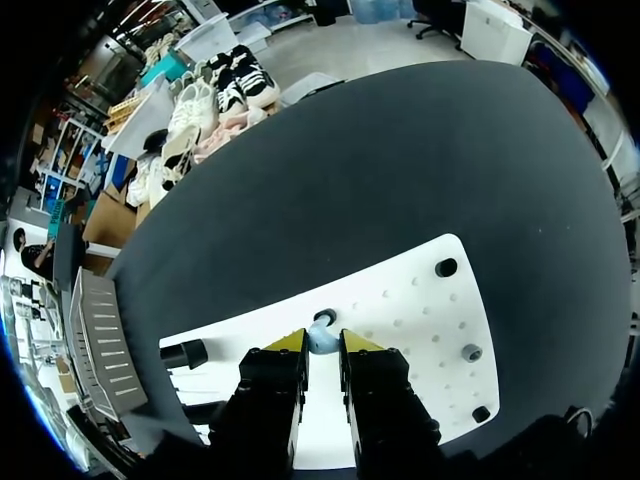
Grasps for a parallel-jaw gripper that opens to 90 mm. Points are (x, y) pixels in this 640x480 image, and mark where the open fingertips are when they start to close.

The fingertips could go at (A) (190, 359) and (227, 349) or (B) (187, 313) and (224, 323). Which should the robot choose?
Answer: A

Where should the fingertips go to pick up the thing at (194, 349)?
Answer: [[193, 313], [218, 385]]

